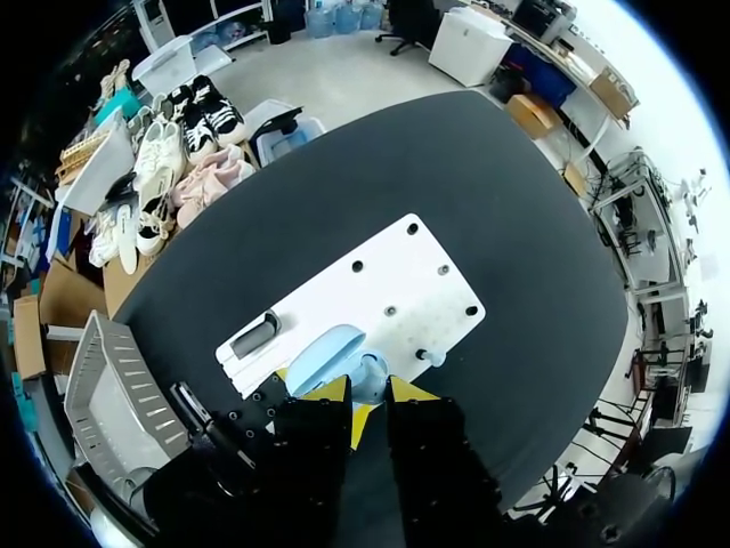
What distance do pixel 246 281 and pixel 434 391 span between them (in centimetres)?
25.9

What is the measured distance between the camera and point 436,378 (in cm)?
26.4

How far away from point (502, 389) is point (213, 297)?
1.298 ft

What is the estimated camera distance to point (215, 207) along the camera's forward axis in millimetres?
273

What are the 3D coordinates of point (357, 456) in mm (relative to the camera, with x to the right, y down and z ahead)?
(-15, 204, 238)

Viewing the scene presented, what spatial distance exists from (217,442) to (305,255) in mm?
218

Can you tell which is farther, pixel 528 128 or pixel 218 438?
pixel 528 128

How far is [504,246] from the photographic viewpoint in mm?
302

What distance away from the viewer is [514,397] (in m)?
0.270

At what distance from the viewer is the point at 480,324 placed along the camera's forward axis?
280 mm

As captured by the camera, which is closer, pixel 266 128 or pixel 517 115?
pixel 266 128

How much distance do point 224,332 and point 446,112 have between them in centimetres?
49.8

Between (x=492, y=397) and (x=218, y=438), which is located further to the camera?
(x=492, y=397)

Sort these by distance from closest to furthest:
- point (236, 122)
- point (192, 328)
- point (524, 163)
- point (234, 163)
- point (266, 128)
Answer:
point (192, 328) < point (524, 163) < point (234, 163) < point (236, 122) < point (266, 128)

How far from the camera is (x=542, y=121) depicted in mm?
1193

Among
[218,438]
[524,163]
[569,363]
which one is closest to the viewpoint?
[218,438]

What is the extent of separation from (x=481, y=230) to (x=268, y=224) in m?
0.283

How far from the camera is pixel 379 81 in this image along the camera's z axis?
130.4cm

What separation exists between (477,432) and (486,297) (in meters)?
0.185

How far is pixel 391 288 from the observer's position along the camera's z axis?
267 mm

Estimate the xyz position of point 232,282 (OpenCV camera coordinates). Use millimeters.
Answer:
(-168, -5, 259)

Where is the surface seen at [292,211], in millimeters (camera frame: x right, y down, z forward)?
(-97, -94, 280)

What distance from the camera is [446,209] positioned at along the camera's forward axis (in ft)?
0.986
